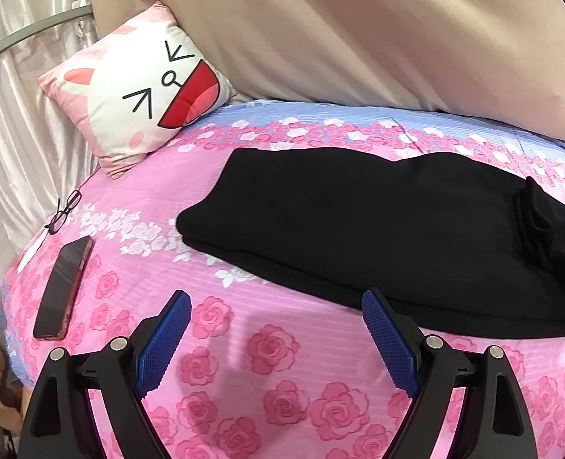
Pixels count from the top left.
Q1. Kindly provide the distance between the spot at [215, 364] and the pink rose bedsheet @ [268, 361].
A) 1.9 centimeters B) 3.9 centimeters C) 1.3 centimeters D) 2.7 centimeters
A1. B)

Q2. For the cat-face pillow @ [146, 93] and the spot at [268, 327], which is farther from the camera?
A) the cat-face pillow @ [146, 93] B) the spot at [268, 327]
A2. A)

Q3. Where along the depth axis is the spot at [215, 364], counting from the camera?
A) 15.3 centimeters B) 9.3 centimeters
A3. A)

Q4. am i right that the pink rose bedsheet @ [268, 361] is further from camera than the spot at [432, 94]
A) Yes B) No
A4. B)

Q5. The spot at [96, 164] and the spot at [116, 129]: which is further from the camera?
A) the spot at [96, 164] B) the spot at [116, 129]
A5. A)

